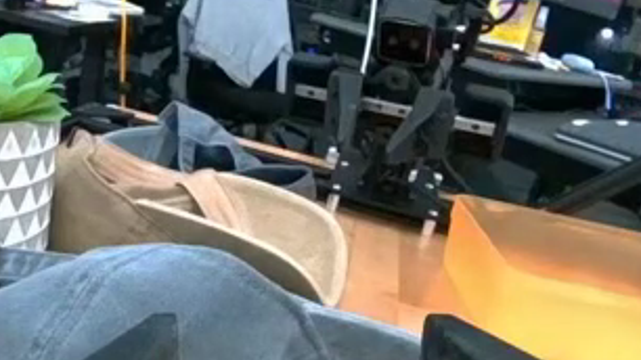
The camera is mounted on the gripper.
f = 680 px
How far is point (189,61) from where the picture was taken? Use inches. Its depth is about 143.1 in.
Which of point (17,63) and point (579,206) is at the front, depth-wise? Point (17,63) is closest.
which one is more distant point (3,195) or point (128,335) Point (3,195) is further.
